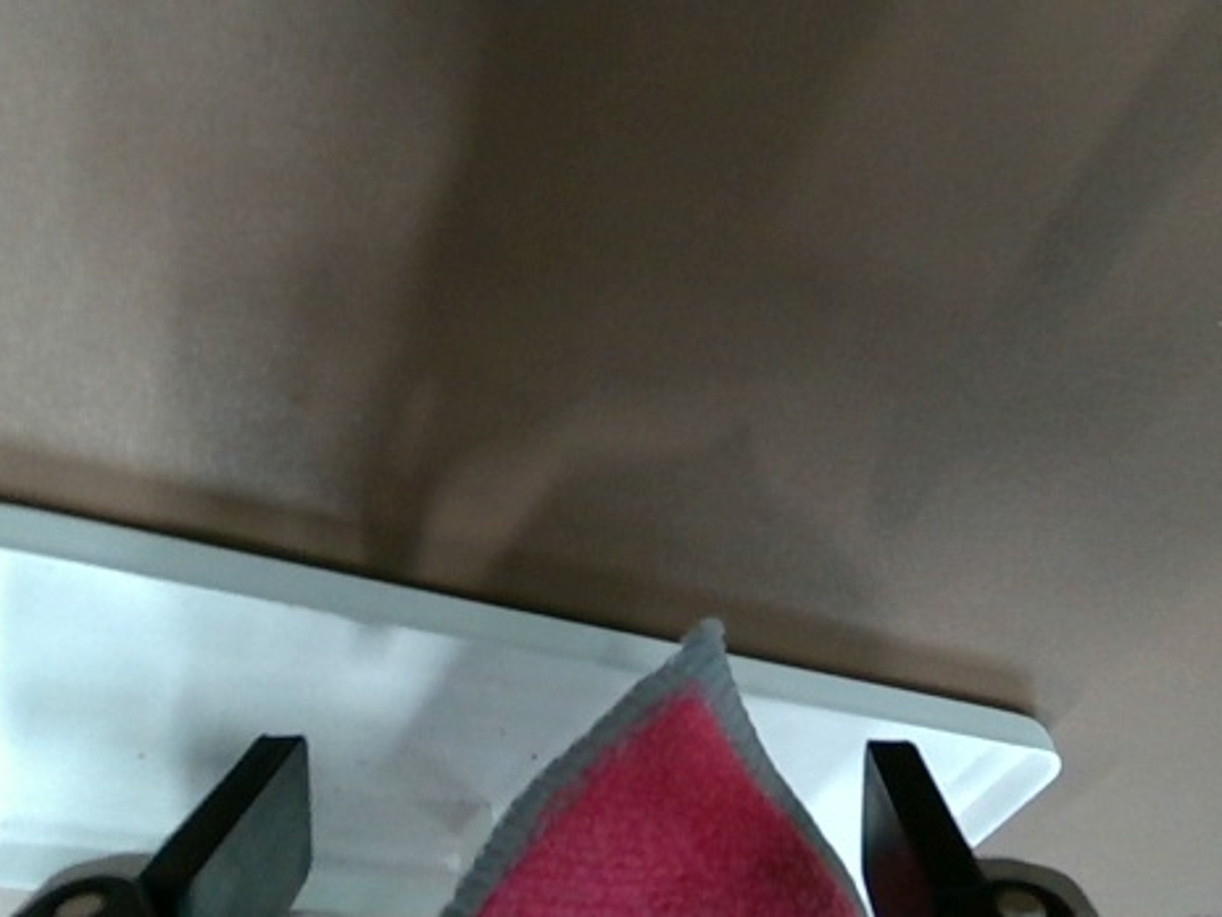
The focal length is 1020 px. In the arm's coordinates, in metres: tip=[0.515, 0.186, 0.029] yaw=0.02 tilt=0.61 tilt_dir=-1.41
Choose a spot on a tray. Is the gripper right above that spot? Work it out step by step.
Tray: at (119, 686)
Where the gripper would land: (578, 595)
Offset right in the image: about -0.085 m
Offset up in the image: about -0.008 m
Image right, in the arm's axes = (cos(yaw), sin(yaw)) = (cos(0.02), sin(0.02)) = (1.000, 0.020)
Image up, in the arm's axes = (-sin(yaw), cos(yaw)) = (-0.020, 1.000)
Move = offset right * image right + offset up * image up = -0.085 * (1.000, 0.020) + (-0.008) * (-0.020, 1.000) = (-0.085, -0.010) m
Goal = tip + move = (0.515, 0.186) + (-0.085, -0.010) = (0.430, 0.176) m
Length of the move = sqrt((-0.085)^2 + (-0.010)^2) = 0.086 m
Lined up (within 0.02 m)? 0.086 >= 0.02, so no
